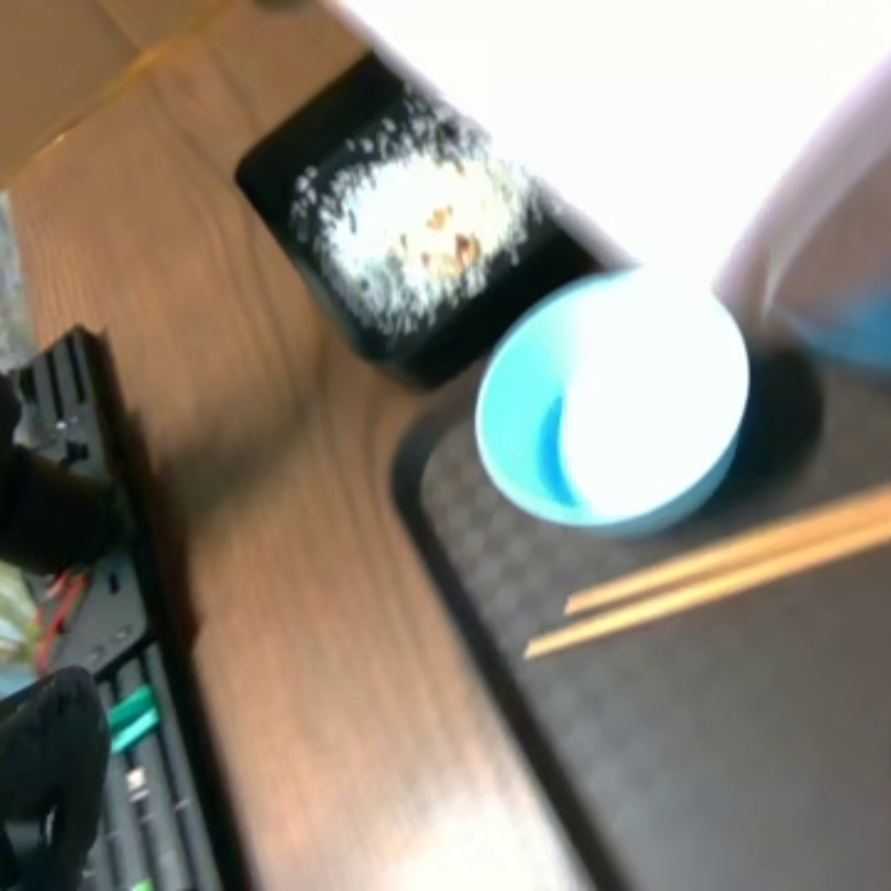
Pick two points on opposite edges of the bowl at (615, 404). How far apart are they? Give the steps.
Actual span ≈ 12.0 cm
Opposite edges: (486, 373), (744, 424)
Span in the image = √((744 − 486)² + (424 − 373)²) = 263 px
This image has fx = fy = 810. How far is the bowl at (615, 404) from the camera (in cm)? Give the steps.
Depth = focal length × actual span ÷ span in the image = 810 × 12.0 ÷ 263 = 37.0 cm
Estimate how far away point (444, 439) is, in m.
0.429
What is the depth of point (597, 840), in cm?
30.5
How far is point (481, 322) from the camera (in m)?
0.438
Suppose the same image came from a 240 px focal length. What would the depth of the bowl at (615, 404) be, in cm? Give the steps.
Depth = focal length × actual span ÷ span in the image = 240 × 12.0 ÷ 263 = 11.0 cm
